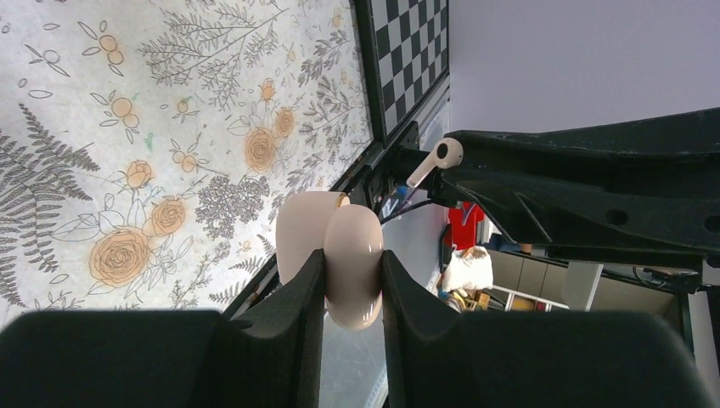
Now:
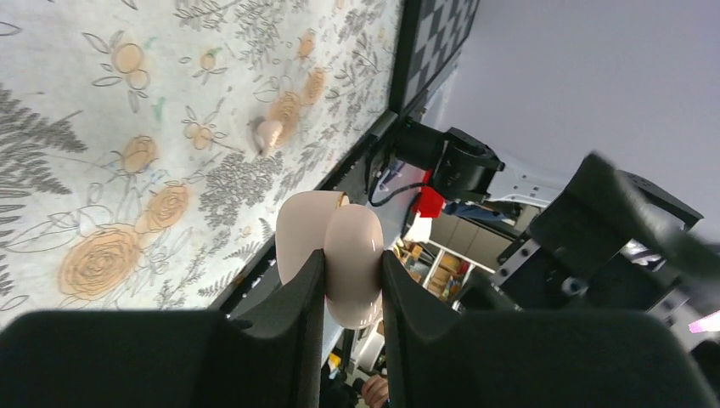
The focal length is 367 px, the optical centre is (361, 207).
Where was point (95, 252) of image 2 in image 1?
[114, 247]
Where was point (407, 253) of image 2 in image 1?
[473, 303]
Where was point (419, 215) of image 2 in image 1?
[455, 248]
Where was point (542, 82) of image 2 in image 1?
[531, 92]
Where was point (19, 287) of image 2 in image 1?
[62, 267]
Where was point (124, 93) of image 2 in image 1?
[122, 130]
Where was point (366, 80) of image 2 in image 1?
[339, 115]
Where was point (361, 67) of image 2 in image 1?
[330, 105]
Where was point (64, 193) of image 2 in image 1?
[87, 199]
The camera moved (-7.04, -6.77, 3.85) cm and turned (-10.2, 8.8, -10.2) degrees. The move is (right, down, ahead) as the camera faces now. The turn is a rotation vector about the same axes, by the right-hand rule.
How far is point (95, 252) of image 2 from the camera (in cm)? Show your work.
Same point in image 1: (114, 247)
Lens distortion: small
Without the rotation = (114, 247) rotated by (10.2, -8.8, 10.2) degrees = (22, 127)
Disparity in y = 127 - 252 = -125 px
Pixels from centre = 127 - 207 = -80 px
Depth = (focal length * move down - pixels from centre * move ahead) / disparity = (367 * (-6.77) - (-80) * 3.85) / (-125) = (-2484.59 - (-308)) / (-125) = -2176.59 / (-125) = 17.4 cm
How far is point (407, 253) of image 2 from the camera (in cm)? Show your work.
Same point in image 1: (473, 303)
Lens distortion: small
Without the rotation = (473, 303) rotated by (10.2, -8.8, 10.2) degrees = (399, 246)
Disparity in x = 399 - 407 = -8 px, too small to triangulate
Depth ~ 425.0 cm
